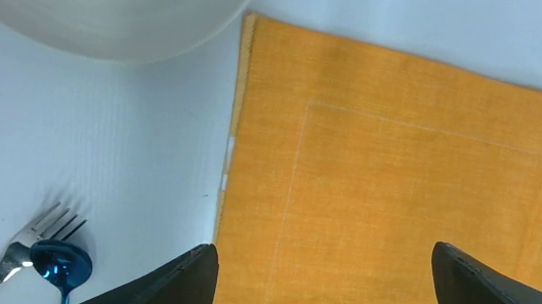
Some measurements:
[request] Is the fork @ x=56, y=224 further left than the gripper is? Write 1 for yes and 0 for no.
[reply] 1
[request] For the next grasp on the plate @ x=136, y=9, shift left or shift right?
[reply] Left.
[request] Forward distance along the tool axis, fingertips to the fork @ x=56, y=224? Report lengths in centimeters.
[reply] 8.6 centimeters.
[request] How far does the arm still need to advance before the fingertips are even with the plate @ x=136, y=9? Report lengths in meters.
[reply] 0.172 meters.
